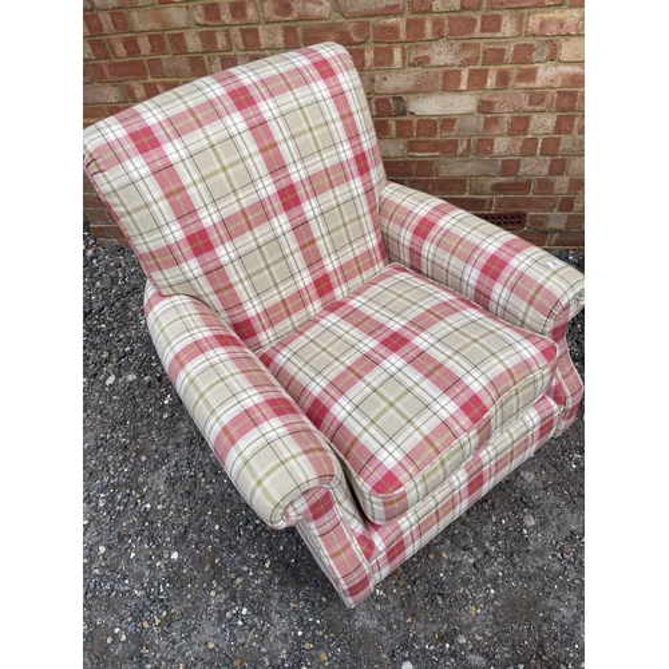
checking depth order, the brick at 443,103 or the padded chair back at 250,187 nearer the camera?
the padded chair back
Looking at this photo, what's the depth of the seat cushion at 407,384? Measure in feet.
5.6 ft
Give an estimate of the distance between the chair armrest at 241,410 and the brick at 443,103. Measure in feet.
3.6 ft
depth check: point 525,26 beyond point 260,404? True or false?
true
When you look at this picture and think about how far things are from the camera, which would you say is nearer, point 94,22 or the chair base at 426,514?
the chair base at 426,514
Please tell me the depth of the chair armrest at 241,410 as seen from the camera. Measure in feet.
5.1 ft
